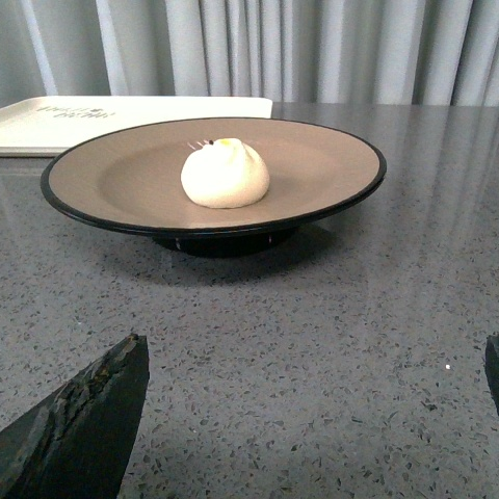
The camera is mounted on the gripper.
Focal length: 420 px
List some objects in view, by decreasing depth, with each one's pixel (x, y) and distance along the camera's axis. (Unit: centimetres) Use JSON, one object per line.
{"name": "brown plate", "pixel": [127, 180], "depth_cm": 29.9}
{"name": "cream steamed bun", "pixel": [226, 173], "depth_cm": 25.9}

